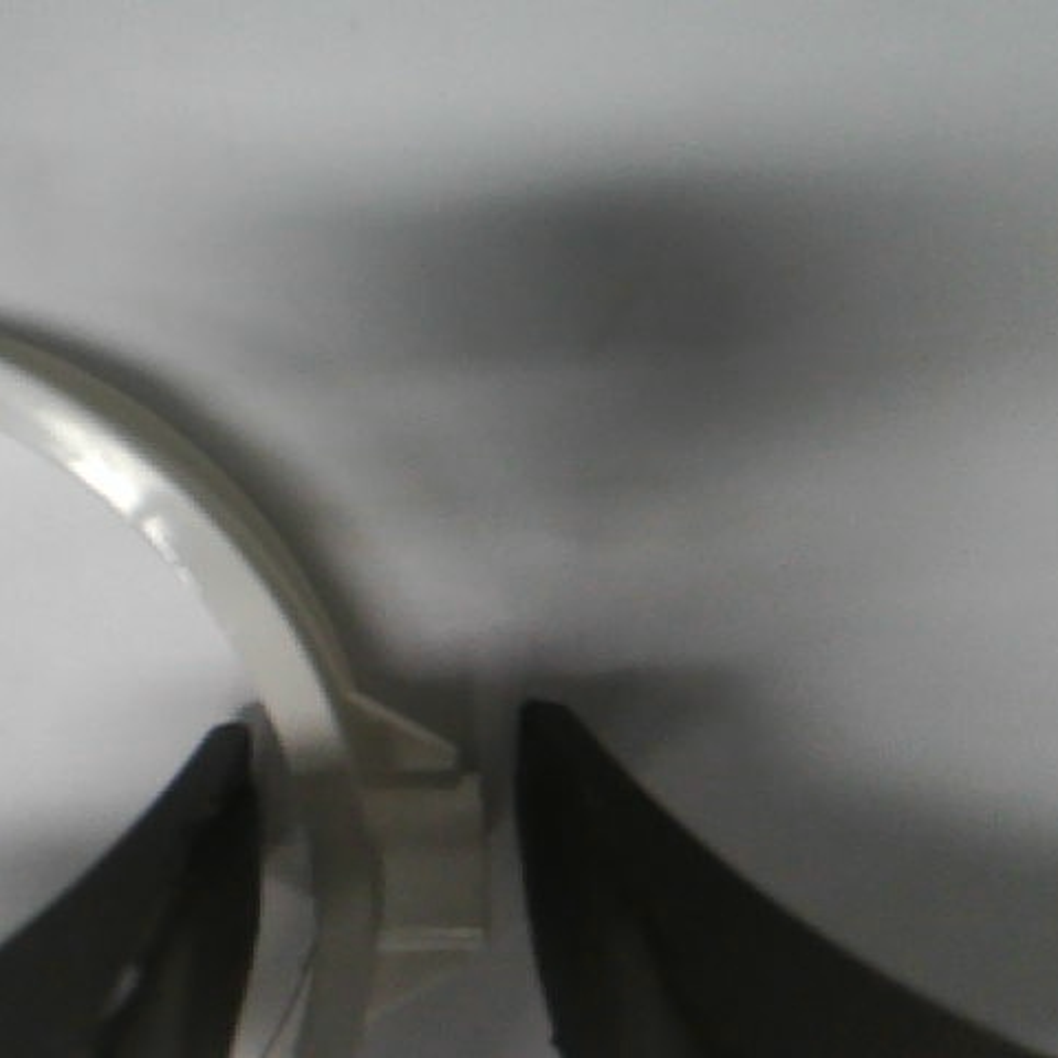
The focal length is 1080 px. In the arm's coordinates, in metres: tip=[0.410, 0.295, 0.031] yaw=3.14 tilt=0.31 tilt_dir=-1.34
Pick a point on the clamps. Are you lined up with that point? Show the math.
Clamps: pixel (155, 519)
Spot straight below the gripper: (406, 801)
Gap right in the image ≈ -0.021 m
Gap up in the image ≈ 0.032 m
Image right, in the arm's axes = (cos(yaw), sin(yaw)) = (cos(3.14), sin(3.14)) = (-1.000, 0.002)
Image up, in the arm's axes = (-sin(yaw), cos(yaw)) = (-0.002, -1.000)
Move = gap right × image right + gap up × image up = -0.021 × (-1.000, 0.002) + 0.032 × (-0.002, -1.000) = (0.021, -0.032) m
Target = tip + move = (0.410, 0.295) + (0.021, -0.032) = (0.431, 0.263) m
Length of the move = √(0.021² + (-0.032)²) = 0.038 m
Lined up (within 0.02 m)? 0.038 ≥ 0.02, so no
